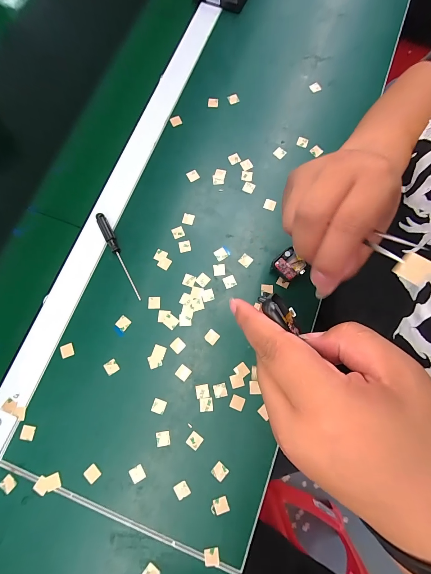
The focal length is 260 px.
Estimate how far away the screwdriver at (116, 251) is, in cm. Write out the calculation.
Edges: (98, 213), (139, 301)
Physical span across the line of sight ~ 13.0 cm
Span in pixels = sqrt((139 - 98)**2 + (301 - 213)**2) = 97 px
Depth = focal length * physical span / span in pixels = 260 * 13.0 / 97 = 34.8 cm
